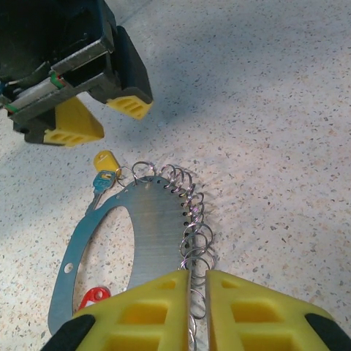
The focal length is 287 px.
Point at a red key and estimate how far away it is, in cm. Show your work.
Position in the image: (93, 296)
Opposite edges: (81, 300), (107, 289)
Apparent size = √((107 - 81)² + (300 - 289)²) = 28 px
True size ≈ 2.2 cm
Depth = focal length × true size / apparent size = 287 × 2.2 / 28 = 22.6 cm
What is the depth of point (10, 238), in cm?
29.4
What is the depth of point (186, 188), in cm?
26.0
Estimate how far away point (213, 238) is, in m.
0.227
